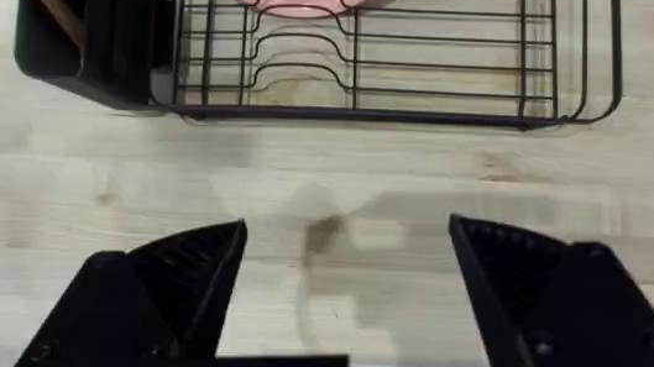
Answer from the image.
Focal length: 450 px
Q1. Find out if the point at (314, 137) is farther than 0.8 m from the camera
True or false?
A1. False

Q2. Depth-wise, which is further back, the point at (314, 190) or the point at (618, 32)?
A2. The point at (314, 190)

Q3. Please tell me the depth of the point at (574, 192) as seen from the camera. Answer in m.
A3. 0.435 m

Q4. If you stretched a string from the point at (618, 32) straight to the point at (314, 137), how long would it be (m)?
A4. 0.274 m

